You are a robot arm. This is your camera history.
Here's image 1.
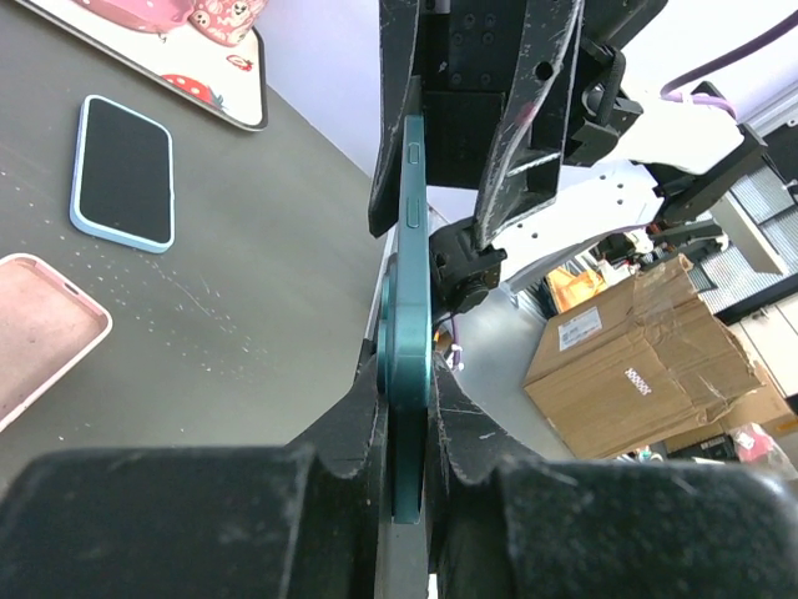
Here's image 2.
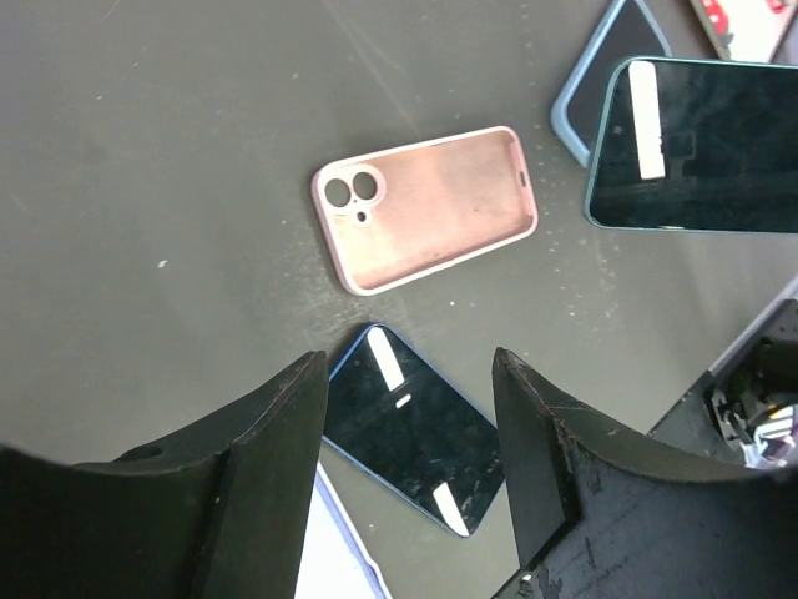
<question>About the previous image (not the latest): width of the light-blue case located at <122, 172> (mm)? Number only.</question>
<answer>79</answer>
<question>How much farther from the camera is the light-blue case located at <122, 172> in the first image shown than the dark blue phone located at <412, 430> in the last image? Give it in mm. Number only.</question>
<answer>119</answer>
